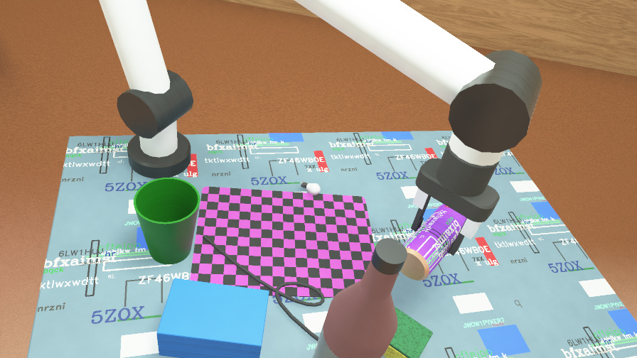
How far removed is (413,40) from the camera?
53.2cm

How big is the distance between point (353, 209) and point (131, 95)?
426 millimetres

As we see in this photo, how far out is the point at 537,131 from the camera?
2687 millimetres

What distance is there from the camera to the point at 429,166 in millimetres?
651

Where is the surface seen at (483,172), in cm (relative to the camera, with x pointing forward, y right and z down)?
(58.6, 19.6, -0.7)

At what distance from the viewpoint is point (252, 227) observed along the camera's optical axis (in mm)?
834

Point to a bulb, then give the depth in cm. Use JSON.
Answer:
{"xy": [311, 187], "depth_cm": 89.9}

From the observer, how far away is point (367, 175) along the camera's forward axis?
98.2 cm

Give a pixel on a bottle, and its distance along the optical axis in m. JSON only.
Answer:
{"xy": [365, 309], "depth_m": 0.490}

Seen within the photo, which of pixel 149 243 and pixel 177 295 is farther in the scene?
pixel 149 243

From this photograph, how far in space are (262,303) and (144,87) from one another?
0.388 m

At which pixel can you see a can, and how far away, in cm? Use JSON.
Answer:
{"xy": [431, 242], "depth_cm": 67.4}

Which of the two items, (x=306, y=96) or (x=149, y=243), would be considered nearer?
(x=149, y=243)

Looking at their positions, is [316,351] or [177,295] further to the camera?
[177,295]

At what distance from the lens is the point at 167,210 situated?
30.21 inches

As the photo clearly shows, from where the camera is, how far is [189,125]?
2.241 m

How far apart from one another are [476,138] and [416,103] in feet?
7.236

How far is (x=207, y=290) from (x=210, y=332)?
6.1 cm

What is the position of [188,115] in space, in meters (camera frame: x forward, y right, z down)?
(2.291, -0.604, -0.296)

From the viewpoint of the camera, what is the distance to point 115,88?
2.347m
